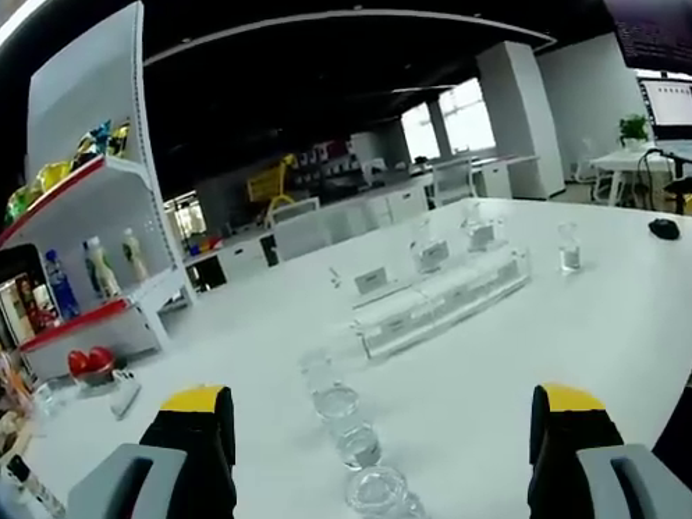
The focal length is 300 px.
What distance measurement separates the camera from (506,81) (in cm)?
334.3

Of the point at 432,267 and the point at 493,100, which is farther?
the point at 493,100

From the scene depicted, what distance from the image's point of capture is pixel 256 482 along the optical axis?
0.248 meters

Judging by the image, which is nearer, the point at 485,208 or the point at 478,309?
the point at 478,309

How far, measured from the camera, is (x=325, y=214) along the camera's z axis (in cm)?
129.3

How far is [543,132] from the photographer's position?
3399mm

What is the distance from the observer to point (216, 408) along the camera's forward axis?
95mm

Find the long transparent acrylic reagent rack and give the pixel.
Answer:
(442, 302)

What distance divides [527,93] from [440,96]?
2215mm

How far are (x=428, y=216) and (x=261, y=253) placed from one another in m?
1.677

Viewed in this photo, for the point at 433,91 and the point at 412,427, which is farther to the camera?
the point at 433,91

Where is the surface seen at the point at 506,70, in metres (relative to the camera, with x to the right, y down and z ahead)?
(2.302, -2.829, 3.231)

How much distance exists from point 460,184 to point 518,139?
6.385 ft

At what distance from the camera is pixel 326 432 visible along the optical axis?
0.307 meters

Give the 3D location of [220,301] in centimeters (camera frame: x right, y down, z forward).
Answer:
(-43.0, 14.3, 93.8)

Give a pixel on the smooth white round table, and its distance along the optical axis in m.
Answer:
(623,326), 0.257 m

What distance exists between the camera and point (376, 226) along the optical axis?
1355 mm

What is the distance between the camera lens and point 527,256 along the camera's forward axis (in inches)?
18.97

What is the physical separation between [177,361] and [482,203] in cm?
126.2
